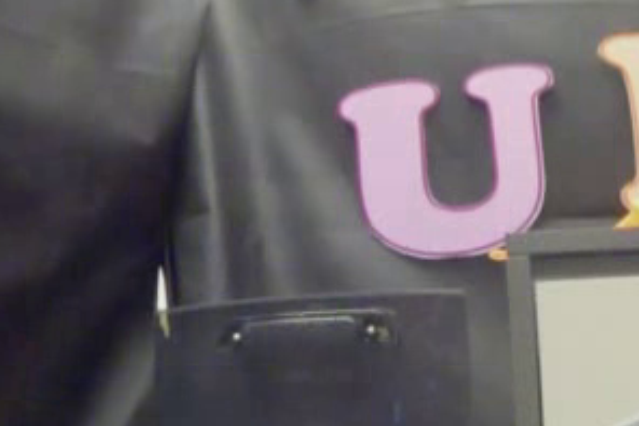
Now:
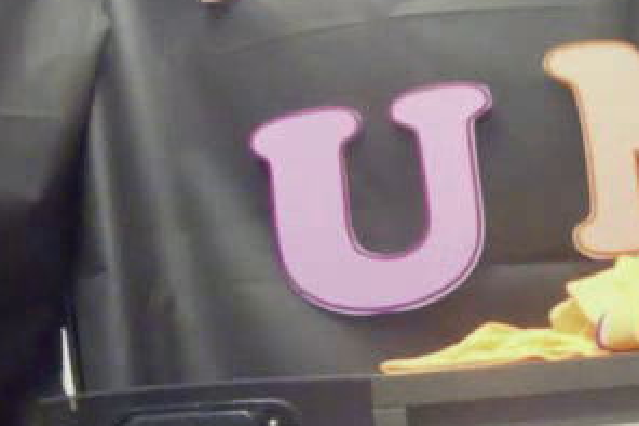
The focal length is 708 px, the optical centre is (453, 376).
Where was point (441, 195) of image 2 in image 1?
[507, 158]
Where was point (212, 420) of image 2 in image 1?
[318, 325]
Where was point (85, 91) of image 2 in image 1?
[190, 57]
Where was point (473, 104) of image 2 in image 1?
[537, 82]
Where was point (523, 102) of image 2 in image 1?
[579, 83]
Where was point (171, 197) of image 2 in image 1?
[264, 155]
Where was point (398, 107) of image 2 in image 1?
[471, 82]
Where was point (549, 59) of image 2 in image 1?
[602, 47]
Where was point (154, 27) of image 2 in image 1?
[247, 5]
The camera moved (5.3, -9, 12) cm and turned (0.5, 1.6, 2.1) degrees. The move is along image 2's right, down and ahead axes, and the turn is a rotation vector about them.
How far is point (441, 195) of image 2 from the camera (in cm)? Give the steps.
Same point in image 1: (507, 158)
Lens distortion: too large to triangulate
Depth ≈ 83.3 cm
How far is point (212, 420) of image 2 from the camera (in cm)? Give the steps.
Same point in image 1: (318, 325)
Lens distortion: too large to triangulate
Depth ≈ 59.4 cm
